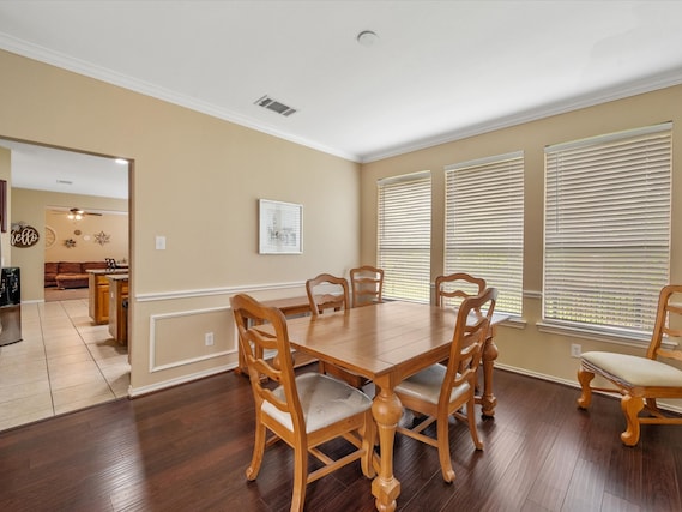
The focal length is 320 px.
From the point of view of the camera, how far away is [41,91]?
7.38 feet

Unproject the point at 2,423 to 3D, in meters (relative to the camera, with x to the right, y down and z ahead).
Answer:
(-2.38, 1.18, 2.25)

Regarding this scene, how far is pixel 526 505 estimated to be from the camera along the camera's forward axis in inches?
60.8

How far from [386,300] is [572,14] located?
336 cm

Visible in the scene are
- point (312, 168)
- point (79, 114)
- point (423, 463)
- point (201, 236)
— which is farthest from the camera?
point (312, 168)

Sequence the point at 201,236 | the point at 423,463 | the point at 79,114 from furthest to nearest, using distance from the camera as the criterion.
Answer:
the point at 201,236, the point at 79,114, the point at 423,463

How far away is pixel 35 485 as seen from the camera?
1.70 meters

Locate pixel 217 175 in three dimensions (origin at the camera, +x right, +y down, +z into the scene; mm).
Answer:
(-1231, -802, 3156)

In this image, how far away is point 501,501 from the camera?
5.14 ft

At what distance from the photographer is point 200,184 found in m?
3.04

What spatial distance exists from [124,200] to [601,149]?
998cm

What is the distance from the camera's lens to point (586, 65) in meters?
2.35

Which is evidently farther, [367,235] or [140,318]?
[367,235]

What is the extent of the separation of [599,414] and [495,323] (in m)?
1.08

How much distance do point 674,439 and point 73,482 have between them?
368 cm

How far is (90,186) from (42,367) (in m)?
4.94

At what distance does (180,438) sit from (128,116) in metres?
2.51

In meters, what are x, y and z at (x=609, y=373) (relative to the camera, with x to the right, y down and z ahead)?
(1.87, 0.82, 2.18)

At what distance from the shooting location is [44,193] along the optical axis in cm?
735

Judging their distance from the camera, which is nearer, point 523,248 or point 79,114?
point 79,114

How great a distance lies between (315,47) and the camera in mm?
2177

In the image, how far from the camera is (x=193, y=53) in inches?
89.1

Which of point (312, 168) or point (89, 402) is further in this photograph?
point (312, 168)
